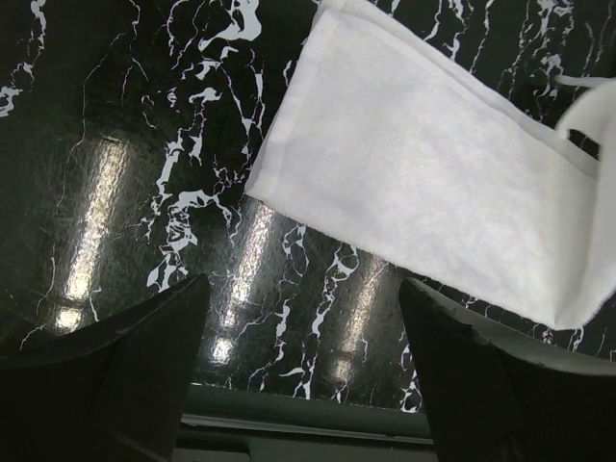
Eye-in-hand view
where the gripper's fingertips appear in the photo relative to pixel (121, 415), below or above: above
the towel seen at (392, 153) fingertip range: 20.8 centimeters
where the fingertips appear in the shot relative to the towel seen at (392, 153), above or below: below
